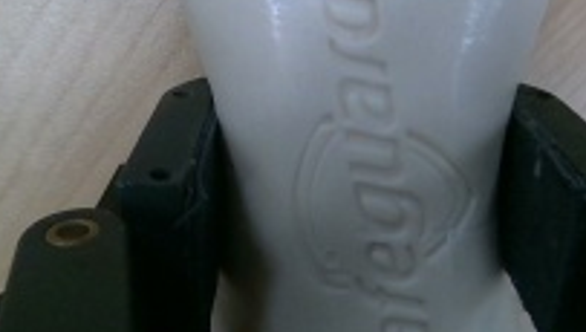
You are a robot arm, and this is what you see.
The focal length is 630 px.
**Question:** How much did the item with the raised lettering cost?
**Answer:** I can't tell from the photo.

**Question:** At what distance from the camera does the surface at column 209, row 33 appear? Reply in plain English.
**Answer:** 7.3 cm from the camera.

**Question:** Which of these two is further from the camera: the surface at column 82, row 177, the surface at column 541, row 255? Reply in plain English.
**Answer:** The surface at column 82, row 177 is deeper.

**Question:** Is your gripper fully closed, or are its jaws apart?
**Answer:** The jaws are apart.

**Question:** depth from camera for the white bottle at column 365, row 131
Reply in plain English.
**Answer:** Approximately 7.0 cm.

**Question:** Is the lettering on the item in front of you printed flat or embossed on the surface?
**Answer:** The lettering is embossed on the surface.

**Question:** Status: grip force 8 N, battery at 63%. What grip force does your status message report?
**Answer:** 8 N

